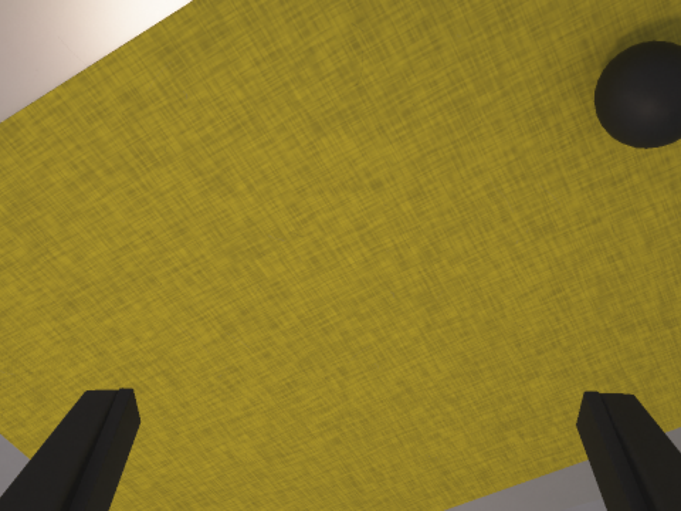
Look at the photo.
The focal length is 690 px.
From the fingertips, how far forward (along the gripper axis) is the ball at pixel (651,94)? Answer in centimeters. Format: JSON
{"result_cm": 17.4}
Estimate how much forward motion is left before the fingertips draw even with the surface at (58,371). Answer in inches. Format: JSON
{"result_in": 8.2}
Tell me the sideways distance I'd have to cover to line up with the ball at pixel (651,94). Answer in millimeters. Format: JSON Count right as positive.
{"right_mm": 110}
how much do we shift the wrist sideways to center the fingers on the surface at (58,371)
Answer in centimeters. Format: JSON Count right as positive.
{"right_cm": -16.3}
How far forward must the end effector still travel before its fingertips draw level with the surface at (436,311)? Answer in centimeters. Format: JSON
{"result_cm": 21.2}
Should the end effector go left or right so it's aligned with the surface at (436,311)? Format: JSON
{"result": "right"}
